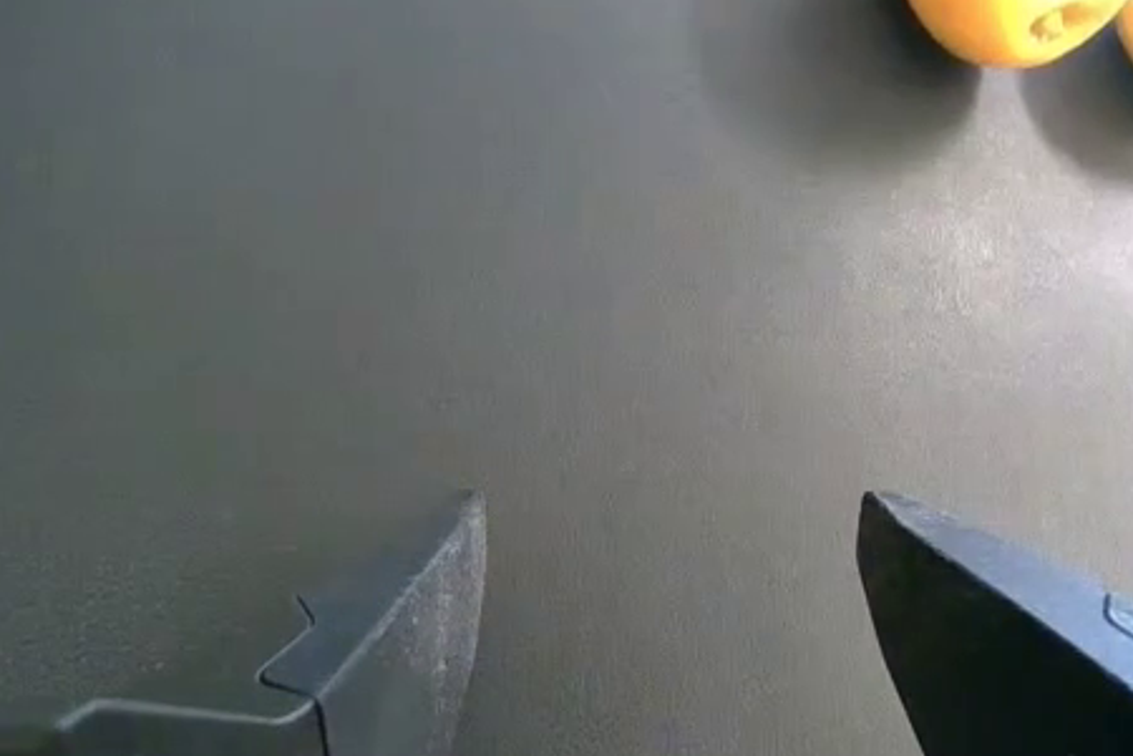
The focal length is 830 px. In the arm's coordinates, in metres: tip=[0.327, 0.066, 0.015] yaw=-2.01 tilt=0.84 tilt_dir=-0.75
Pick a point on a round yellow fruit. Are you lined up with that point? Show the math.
Round yellow fruit: pixel (1013, 6)
Going straight down, the gripper lands at: (620, 588)
Gap right in the image ≈ 0.085 m
Gap up in the image ≈ 0.136 m
Image right, in the arm's axes = (cos(yaw), sin(yaw)) = (cos(-2.01), sin(-2.01)) = (-0.425, -0.905)
Image up, in the arm's axes = (-sin(yaw), cos(yaw)) = (0.905, -0.425)
Move = gap right × image right + gap up × image up = 0.085 × (-0.425, -0.905) + 0.136 × (0.905, -0.425) = (0.087, -0.135) m
Target = tip + move = (0.327, 0.066) + (0.087, -0.135) = (0.414, -0.069) m
Distance to move = √(0.087² + (-0.135)²) = 0.161 m
Lined up (within 0.02 m)? 0.161 ≥ 0.02, so no
